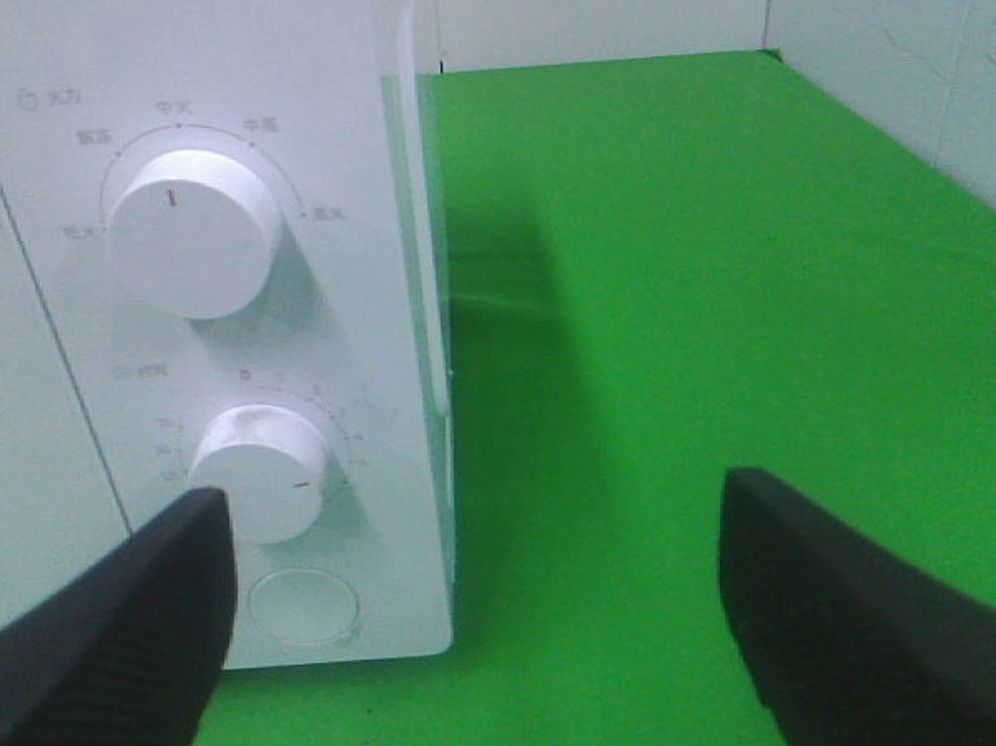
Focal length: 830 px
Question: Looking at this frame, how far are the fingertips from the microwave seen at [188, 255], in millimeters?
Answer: 113 mm

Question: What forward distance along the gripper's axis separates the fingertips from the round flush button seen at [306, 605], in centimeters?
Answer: 12.3 cm

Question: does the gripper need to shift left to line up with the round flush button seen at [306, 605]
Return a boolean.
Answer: true

